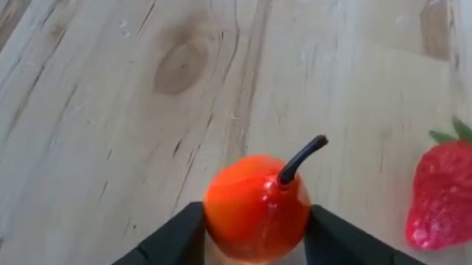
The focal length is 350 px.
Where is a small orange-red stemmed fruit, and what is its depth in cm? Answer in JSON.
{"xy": [255, 206], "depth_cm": 9.1}
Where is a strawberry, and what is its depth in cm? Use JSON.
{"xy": [468, 194], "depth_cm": 9.9}
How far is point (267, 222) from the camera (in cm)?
9.1
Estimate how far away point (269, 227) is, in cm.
9.2
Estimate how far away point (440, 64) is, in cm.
14.9
